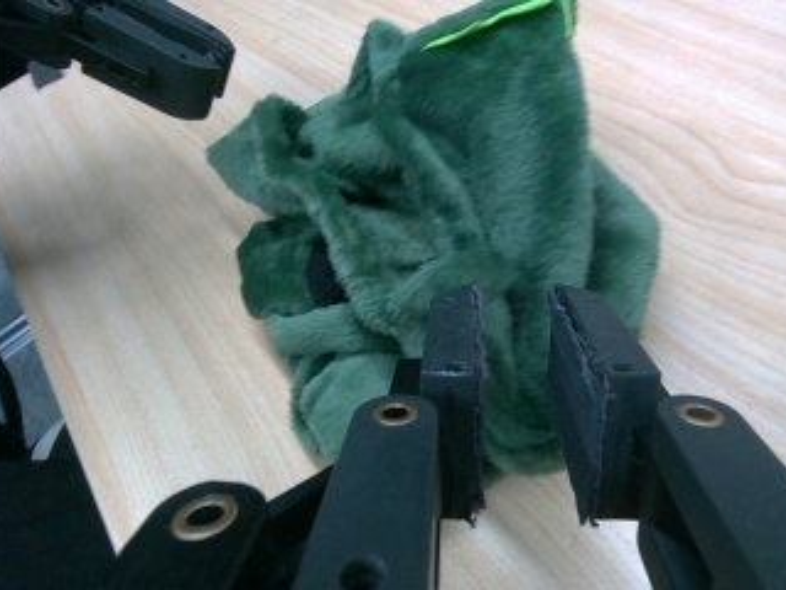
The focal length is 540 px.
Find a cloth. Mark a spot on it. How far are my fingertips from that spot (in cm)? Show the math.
Where the fingertips would meet: at (510, 325), depth ~ 11.2 cm
Cloth: at (465, 185), depth ~ 14.8 cm
Ahead = object depth - fingertip depth = 14.8 - 11.2 = 3.6 cm
Right of the fingertips ~ -1.0 cm
Down from the fingertips ~ -3.7 cm
Total distance = sqrt(ahead**2 + right**2 + down**2) = sqrt(3.6**2 + (-1.0)**2 + (-3.7)**2) = 5.3 cm
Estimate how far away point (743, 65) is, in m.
0.237
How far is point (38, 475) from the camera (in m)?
0.217
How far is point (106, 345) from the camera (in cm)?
22.8
